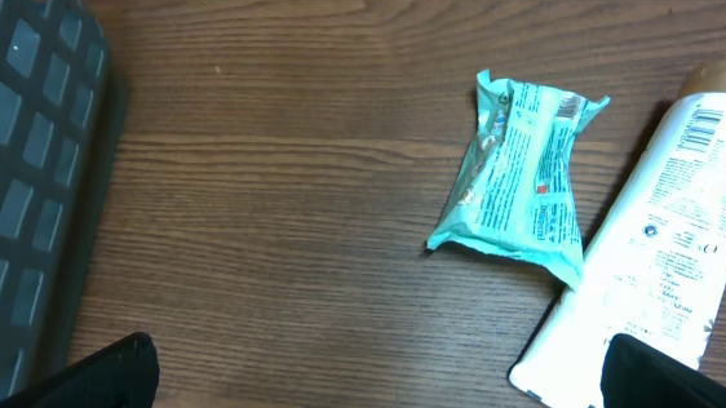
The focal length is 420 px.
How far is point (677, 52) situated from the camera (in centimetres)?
27.8

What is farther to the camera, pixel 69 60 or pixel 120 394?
pixel 69 60

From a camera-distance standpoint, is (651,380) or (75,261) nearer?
(651,380)

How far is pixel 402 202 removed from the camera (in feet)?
0.84

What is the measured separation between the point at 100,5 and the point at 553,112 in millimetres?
354

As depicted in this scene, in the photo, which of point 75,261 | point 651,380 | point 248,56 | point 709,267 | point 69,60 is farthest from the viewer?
point 248,56

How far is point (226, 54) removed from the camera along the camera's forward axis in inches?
12.26

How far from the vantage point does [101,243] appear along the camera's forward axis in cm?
26.5

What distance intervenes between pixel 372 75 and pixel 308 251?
13.1 centimetres

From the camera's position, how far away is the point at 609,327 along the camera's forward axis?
0.654 feet

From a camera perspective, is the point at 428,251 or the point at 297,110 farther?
the point at 297,110

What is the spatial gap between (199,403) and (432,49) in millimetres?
266

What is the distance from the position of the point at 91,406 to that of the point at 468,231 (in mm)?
178

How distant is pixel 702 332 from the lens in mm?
189

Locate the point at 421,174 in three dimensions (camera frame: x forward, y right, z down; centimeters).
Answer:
(26.2, 3.7, -1.8)

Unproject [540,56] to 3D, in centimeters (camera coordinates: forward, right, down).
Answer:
(28.7, 12.3, -10.2)

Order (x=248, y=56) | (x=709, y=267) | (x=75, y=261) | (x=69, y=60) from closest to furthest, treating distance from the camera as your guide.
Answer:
(x=709, y=267), (x=69, y=60), (x=75, y=261), (x=248, y=56)

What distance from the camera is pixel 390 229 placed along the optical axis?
25.1 cm

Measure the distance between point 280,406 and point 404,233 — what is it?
0.12 metres

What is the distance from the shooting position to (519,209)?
21.7 cm

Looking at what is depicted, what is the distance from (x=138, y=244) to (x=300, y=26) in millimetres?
190

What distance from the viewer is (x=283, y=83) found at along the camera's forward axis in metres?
0.30

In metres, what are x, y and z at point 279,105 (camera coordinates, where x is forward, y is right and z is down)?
(0.290, -0.057, -0.068)
